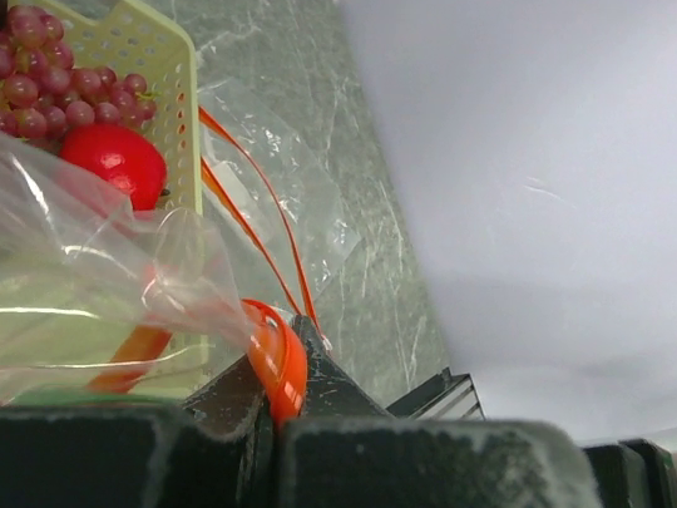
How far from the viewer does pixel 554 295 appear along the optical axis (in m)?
0.733

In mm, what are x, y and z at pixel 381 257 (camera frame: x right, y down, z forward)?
(61, 6, 710)

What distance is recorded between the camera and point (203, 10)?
1.832 feet

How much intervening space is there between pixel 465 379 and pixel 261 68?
22.40 inches

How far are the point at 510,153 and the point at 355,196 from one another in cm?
25.2

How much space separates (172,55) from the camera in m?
0.396

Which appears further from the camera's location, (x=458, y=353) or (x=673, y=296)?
(x=458, y=353)

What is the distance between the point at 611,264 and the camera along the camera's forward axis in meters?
0.690

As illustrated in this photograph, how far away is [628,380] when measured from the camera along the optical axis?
68.5 centimetres

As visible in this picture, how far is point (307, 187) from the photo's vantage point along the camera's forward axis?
0.608m

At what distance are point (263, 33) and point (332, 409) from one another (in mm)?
653

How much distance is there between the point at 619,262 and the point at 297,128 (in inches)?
18.61

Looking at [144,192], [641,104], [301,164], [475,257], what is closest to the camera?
[144,192]

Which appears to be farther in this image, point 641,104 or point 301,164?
point 641,104

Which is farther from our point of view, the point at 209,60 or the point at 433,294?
the point at 433,294

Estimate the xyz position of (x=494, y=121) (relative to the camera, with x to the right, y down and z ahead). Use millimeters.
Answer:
(238, -203, 767)

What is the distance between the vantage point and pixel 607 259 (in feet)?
2.271

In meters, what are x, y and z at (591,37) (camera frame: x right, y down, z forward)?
(0.344, -0.296, 0.689)

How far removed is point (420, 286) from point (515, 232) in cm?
16.5

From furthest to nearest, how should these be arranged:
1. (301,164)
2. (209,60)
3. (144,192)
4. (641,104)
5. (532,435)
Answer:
(641,104)
(301,164)
(209,60)
(144,192)
(532,435)

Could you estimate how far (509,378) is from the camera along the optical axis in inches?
30.56

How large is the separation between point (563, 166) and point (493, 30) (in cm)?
23.5

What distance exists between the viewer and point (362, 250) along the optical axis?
26.64 inches
